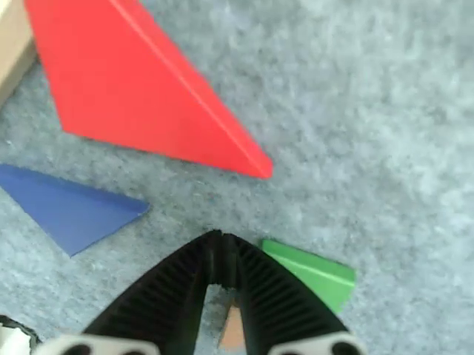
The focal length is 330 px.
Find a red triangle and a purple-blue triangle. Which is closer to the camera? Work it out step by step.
Red triangle: at (126, 89), depth ≈ 9.2 cm
Purple-blue triangle: at (78, 214), depth ≈ 12.7 cm
Compare the depths: 9.2 < 12.7
Closer to the camera: red triangle
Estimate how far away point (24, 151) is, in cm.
12.9
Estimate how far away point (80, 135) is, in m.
0.12
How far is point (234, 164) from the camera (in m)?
0.10
